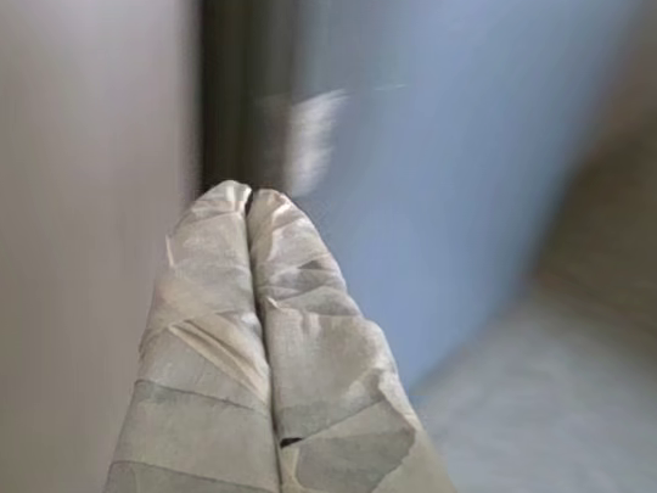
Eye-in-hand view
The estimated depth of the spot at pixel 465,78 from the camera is 30.7 in.
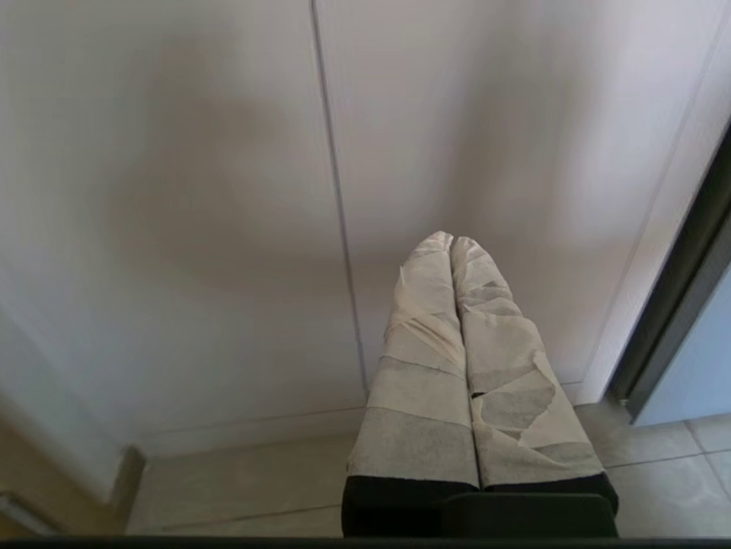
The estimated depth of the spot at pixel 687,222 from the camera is 30.8 in.
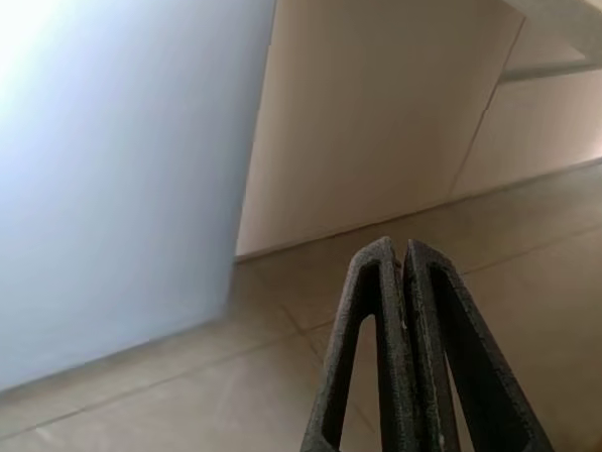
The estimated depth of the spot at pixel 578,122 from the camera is 66.0 in.
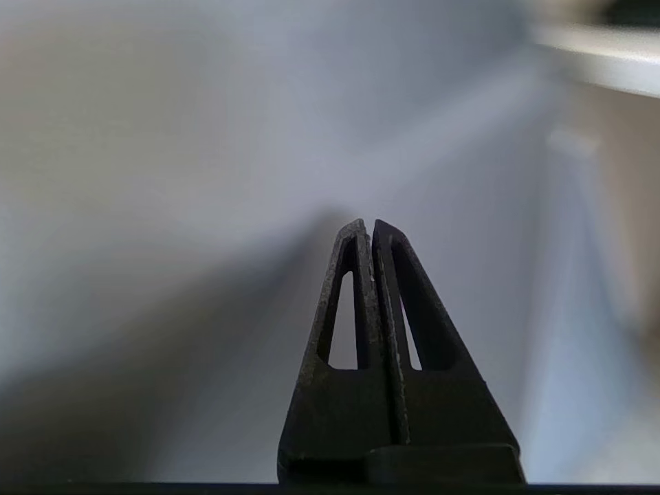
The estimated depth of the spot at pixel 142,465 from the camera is 15.0 in.
